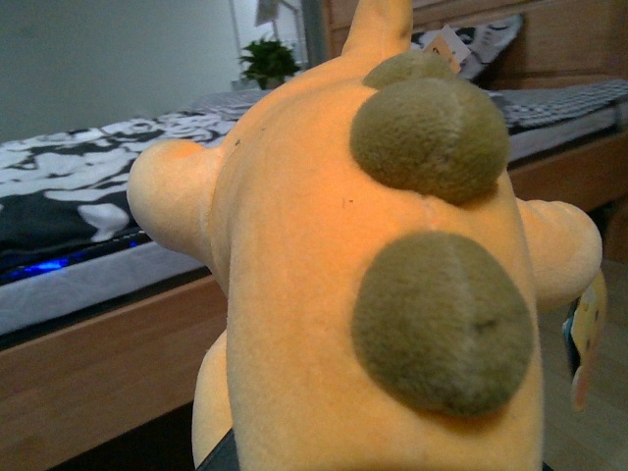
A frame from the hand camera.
- depth to point (x=280, y=190): 7.0 centimeters
- farther object (point (x=404, y=254) | point (x=171, y=195)): point (x=171, y=195)
- point (x=171, y=195) distance from the orange-yellow plush toy at (x=295, y=276): 8.8 centimeters
- viewer distance to the orange-yellow plush toy at (x=295, y=276): 6.0 centimeters
- point (x=185, y=239) vs point (x=306, y=197) farther: point (x=185, y=239)
- viewer distance to point (x=305, y=237): 6.2 centimeters
- point (x=185, y=239) ↔ point (x=230, y=138) distance: 3.8 centimeters
